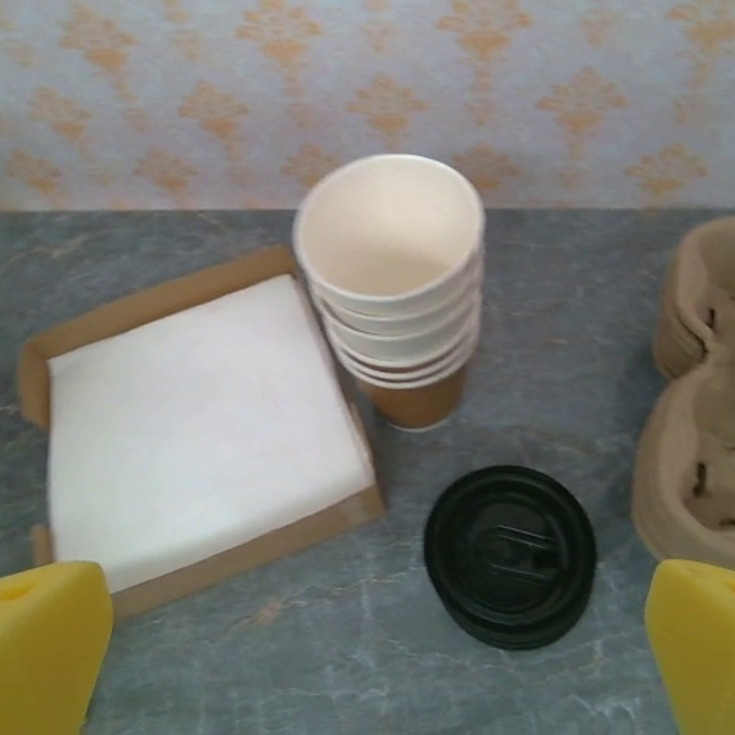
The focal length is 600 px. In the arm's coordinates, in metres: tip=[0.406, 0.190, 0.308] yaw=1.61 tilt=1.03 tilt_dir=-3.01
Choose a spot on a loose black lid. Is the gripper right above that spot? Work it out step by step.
Loose black lid: at (512, 555)
Spot straight below the gripper: (453, 699)
Gap right in the image ≈ 0.039 m
Gap up in the image ≈ 0.068 m
Image right, in the arm's axes = (cos(yaw), sin(yaw)) = (cos(1.61), sin(1.61)) = (-0.039, 0.999)
Image up, in the arm's axes = (-sin(yaw), cos(yaw)) = (-0.999, -0.039)
Move = gap right · image right + gap up · image up = 0.039 · (-0.039, 0.999) + 0.068 · (-0.999, -0.039) = (-0.069, 0.036) m
New position = tip + move = (0.406, 0.190) + (-0.069, 0.036) = (0.337, 0.226) m
Length of the move = √((-0.069)² + 0.036²) = 0.078 m
Lined up (within 0.02 m)? 0.078 ≥ 0.02, so no
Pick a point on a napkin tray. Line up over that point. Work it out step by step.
Napkin tray: at (193, 423)
Spot straight below the gripper: (453, 699)
Gap right in the image ≈ -0.166 m
Gap up in the image ≈ 0.168 m
Image right, in the arm's axes = (cos(yaw), sin(yaw)) = (cos(1.61), sin(1.61)) = (-0.039, 0.999)
Image up, in the arm's axes = (-sin(yaw), cos(yaw)) = (-0.999, -0.039)
Move = gap right · image right + gap up · image up = -0.166 · (-0.039, 0.999) + 0.168 · (-0.999, -0.039) = (-0.161, -0.172) m
New position = tip + move = (0.406, 0.190) + (-0.161, -0.172) = (0.245, 0.018) m
Length of the move = √((-0.161)² + (-0.172)²) = 0.236 m
Lined up to begin with (within 0.02 m)? 0.236 ≥ 0.02, so no
